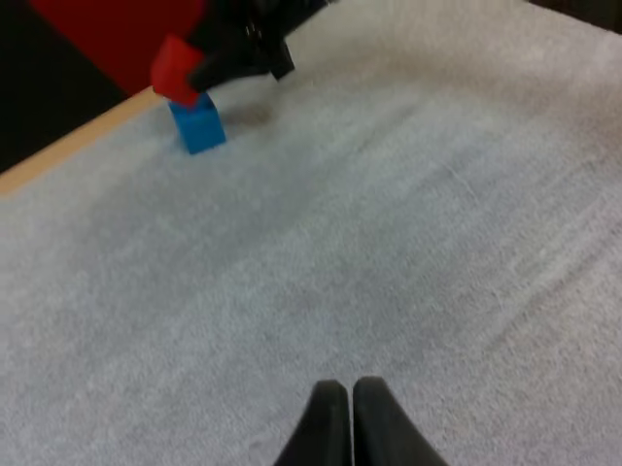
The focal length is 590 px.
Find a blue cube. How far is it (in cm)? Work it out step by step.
Pixel: (197, 121)
Endpoints: (179, 129), (218, 115)
Size in the image = √((218 - 179)² + (129 - 115)²) = 41 px
Physical size ≈ 3.8 cm
Distance from the camera = focal length × physical size / size in the image = 590 × 3.8 / 41 = 54.7 cm
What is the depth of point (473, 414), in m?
0.391
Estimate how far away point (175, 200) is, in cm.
54.5
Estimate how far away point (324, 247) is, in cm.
49.3
